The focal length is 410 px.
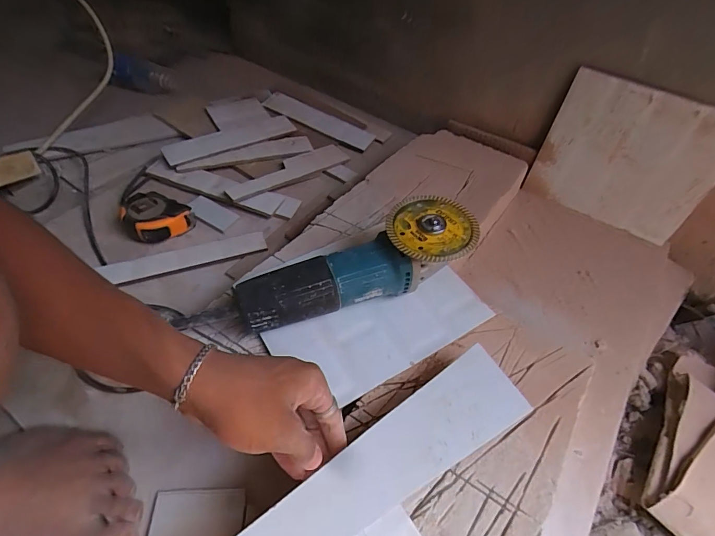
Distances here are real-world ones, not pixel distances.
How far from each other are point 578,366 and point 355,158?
0.517 metres

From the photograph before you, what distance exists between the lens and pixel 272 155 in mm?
758

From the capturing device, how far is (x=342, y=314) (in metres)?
0.471

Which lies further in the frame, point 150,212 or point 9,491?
point 150,212

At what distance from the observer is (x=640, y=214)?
69.0cm

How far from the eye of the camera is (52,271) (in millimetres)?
285

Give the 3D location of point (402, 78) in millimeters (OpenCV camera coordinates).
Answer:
(86, -366, 796)

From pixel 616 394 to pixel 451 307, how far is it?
0.817 ft

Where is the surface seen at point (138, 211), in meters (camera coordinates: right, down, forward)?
(-0.326, -0.083, 0.613)

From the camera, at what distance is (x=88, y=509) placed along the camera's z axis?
39.9 centimetres

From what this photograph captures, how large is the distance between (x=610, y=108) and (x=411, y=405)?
1.837 feet

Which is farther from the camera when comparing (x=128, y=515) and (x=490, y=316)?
(x=490, y=316)

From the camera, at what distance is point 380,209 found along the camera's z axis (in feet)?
1.992

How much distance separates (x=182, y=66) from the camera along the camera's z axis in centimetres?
99.3

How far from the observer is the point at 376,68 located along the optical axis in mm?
822

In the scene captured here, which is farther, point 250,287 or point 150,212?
point 150,212

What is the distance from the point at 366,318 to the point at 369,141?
46.3 cm

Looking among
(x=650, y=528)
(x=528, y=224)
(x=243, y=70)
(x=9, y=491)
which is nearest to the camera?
(x=9, y=491)

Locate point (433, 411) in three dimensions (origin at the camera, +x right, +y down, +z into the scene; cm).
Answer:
(7.0, 13.1, 37.7)

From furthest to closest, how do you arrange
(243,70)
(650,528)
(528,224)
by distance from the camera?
(243,70) → (528,224) → (650,528)

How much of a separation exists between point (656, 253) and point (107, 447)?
0.832 m

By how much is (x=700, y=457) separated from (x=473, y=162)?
521 mm

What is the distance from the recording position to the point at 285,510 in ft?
1.032
